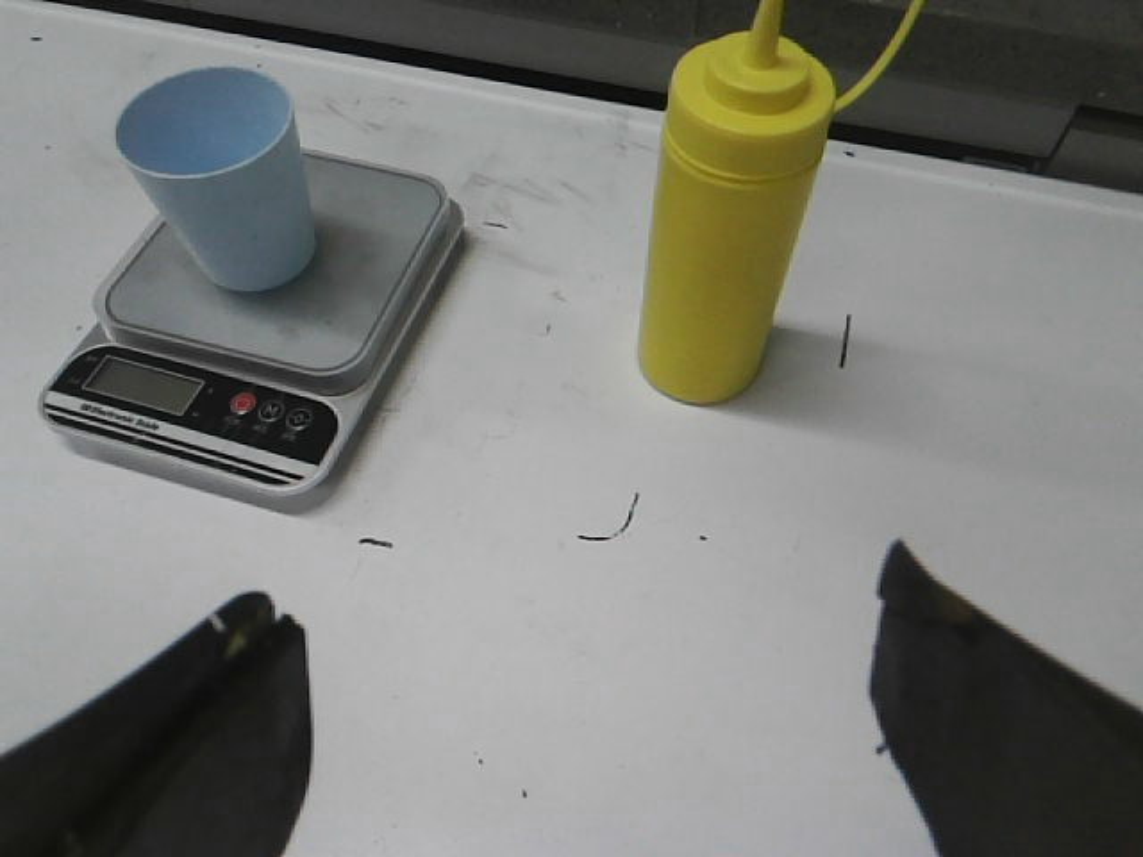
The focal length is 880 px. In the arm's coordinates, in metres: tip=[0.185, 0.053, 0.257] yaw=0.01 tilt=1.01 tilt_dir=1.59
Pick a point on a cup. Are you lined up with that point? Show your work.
Cup: at (208, 138)
Where the gripper would land if lowered vertically: below the image
Gap right in the image ≈ -0.172 m
Gap up in the image ≈ 0.307 m
Image right, in the arm's axes = (cos(yaw), sin(yaw)) = (cos(0.01), sin(0.01)) = (1.000, 0.010)
Image up, in the arm's axes = (-sin(yaw), cos(yaw)) = (-0.010, 1.000)
Move = gap right * image right + gap up * image up = -0.172 * (1.000, 0.010) + 0.307 * (-0.010, 1.000) = (-0.175, 0.305) m
New position = tip + move = (0.185, 0.053) + (-0.175, 0.305) = (0.010, 0.358) m
Distance to move = sqrt((-0.175)^2 + 0.305^2) = 0.352 m
Lined up (within 0.02 m)? 0.352 >= 0.02, so no
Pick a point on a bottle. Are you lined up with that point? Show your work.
Bottle: at (747, 116)
Where the gripper would land if lowered vertically: below the image
Gap right in the image ≈ 0.061 m
Gap up in the image ≈ 0.228 m
Image right, in the arm's axes = (cos(yaw), sin(yaw)) = (cos(0.01), sin(0.01)) = (1.000, 0.010)
Image up, in the arm's axes = (-sin(yaw), cos(yaw)) = (-0.010, 1.000)
Move = gap right * image right + gap up * image up = 0.061 * (1.000, 0.010) + 0.228 * (-0.010, 1.000) = (0.059, 0.229) m
New position = tip + move = (0.185, 0.053) + (0.059, 0.229) = (0.244, 0.282) m
Distance to move = sqrt(0.059^2 + 0.229^2) = 0.236 m
Lined up (within 0.02 m)? 0.236 >= 0.02, so no
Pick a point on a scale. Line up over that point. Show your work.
Scale: at (236, 393)
Where the gripper would land if lowered vertically: below the image
Gap right in the image ≈ -0.165 m
Gap up in the image ≈ 0.217 m
Image right, in the arm's axes = (cos(yaw), sin(yaw)) = (cos(0.01), sin(0.01)) = (1.000, 0.010)
Image up, in the arm's axes = (-sin(yaw), cos(yaw)) = (-0.010, 1.000)
Move = gap right * image right + gap up * image up = -0.165 * (1.000, 0.010) + 0.217 * (-0.010, 1.000) = (-0.167, 0.215) m
New position = tip + move = (0.185, 0.053) + (-0.167, 0.215) = (0.018, 0.268) m
Distance to move = sqrt((-0.167)^2 + 0.215^2) = 0.272 m
Lined up already (within 0.02 m)? 0.272 >= 0.02, so no
